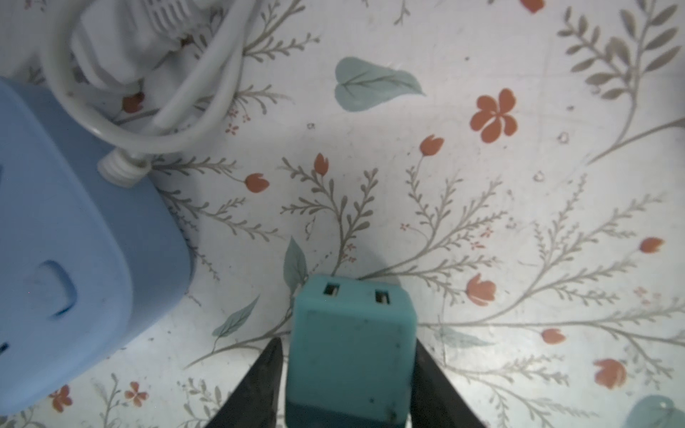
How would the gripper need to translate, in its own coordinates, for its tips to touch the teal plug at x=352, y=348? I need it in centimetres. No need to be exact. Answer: Right by 0 cm; up by 2 cm; back by 1 cm.
